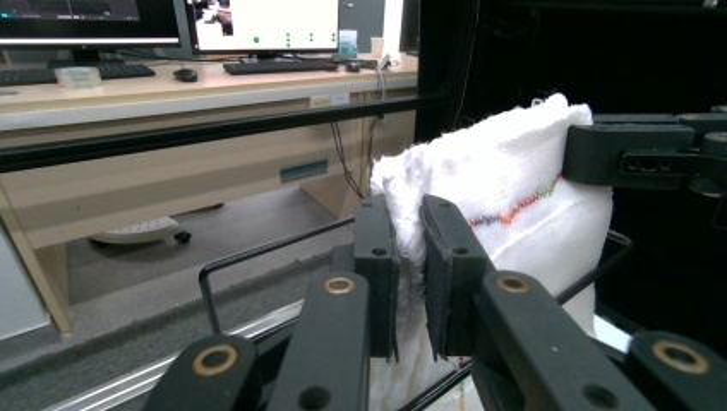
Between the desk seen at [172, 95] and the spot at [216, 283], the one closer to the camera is the desk seen at [172, 95].
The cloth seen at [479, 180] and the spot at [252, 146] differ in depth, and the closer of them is the cloth seen at [479, 180].
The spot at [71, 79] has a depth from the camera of 103 cm.
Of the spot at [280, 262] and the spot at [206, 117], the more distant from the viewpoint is the spot at [280, 262].
